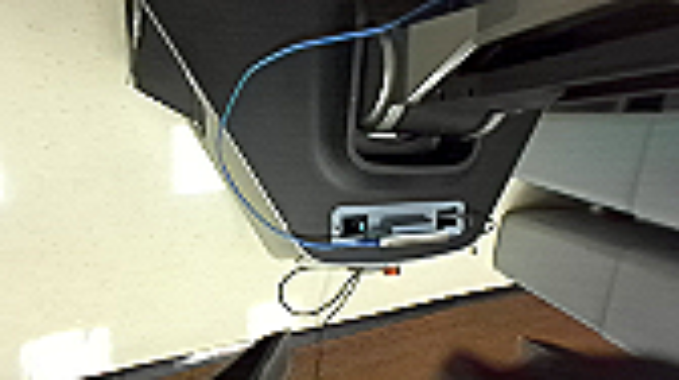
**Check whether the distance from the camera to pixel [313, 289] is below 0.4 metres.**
Nope.

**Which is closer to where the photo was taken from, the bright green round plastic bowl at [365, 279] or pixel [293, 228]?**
Bright green round plastic bowl not found.

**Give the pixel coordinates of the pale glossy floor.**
[90, 204]

